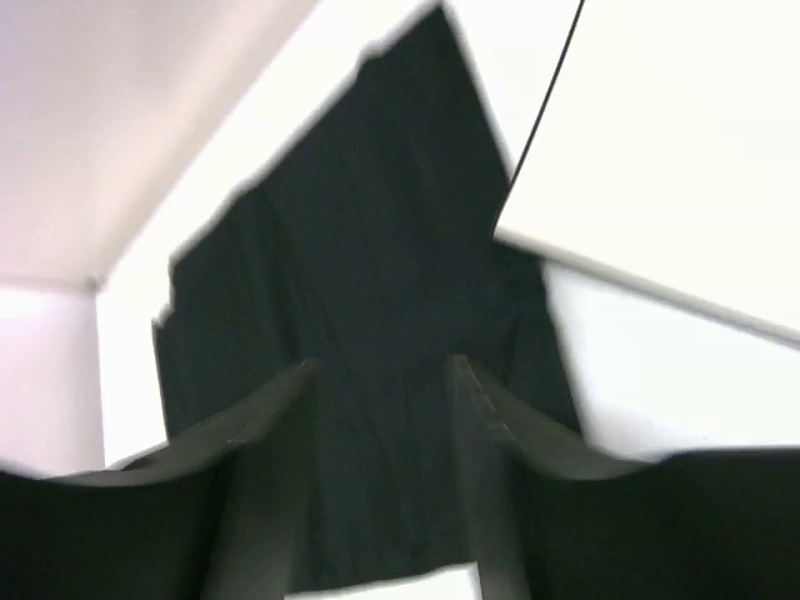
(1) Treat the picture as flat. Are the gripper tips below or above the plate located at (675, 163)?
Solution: The gripper tips appear below the plate located at (675, 163) in the picture.
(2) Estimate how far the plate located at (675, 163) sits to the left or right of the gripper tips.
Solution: 138 mm right, approximately.
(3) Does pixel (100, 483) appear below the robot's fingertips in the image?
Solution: Yes.
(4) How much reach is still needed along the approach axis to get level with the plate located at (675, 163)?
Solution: It's 122 mm.
